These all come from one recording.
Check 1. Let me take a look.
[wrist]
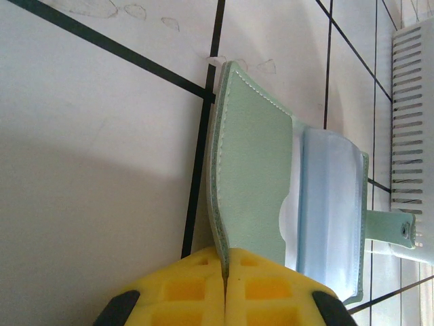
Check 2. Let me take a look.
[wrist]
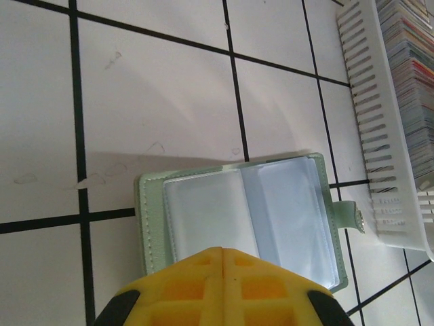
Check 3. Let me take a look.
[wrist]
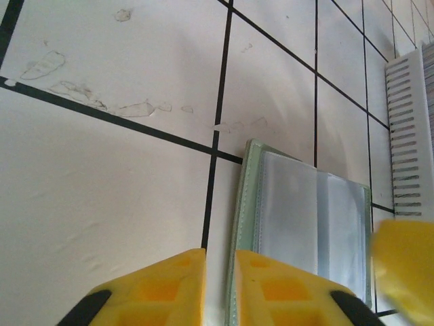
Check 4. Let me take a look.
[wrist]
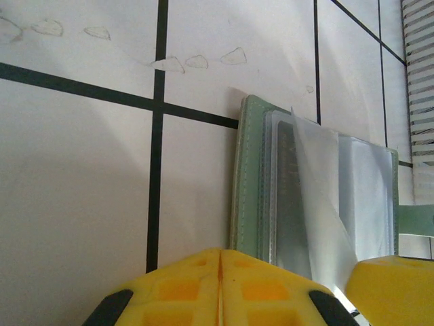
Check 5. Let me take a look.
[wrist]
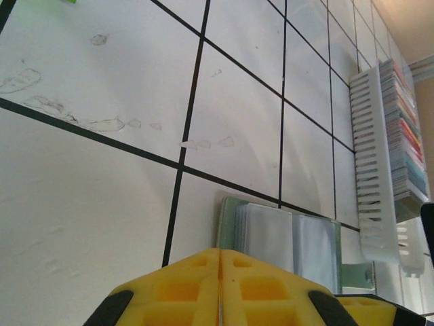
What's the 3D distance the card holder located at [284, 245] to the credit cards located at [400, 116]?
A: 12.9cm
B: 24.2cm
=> B
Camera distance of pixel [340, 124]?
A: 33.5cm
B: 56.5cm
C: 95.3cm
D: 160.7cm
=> A
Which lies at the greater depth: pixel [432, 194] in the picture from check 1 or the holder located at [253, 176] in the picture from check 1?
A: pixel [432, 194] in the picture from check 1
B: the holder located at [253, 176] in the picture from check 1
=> A
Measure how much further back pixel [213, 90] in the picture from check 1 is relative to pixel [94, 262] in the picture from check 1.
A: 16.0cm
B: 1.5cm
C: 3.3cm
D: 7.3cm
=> C
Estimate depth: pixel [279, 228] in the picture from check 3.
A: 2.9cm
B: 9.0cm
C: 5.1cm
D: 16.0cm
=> D
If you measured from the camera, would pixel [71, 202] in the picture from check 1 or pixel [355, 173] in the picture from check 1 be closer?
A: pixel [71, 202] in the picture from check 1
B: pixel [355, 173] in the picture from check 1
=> A
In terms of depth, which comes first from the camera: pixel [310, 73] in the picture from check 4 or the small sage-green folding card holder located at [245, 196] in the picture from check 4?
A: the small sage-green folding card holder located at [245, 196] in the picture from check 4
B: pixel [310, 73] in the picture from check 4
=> A
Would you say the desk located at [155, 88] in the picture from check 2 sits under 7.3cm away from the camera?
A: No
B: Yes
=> A
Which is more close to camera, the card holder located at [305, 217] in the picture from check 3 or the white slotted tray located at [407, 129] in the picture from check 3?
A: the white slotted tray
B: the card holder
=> B
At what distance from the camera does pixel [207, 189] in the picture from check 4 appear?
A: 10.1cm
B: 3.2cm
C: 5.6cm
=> A
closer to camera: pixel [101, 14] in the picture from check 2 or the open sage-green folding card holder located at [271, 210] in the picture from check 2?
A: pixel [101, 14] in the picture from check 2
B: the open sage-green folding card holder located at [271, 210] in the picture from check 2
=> A
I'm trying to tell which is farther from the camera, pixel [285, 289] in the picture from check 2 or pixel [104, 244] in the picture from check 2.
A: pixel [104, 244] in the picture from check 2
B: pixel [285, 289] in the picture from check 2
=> A
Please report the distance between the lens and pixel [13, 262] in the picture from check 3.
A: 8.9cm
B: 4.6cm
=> A
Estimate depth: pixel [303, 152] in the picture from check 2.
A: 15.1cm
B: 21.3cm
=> B
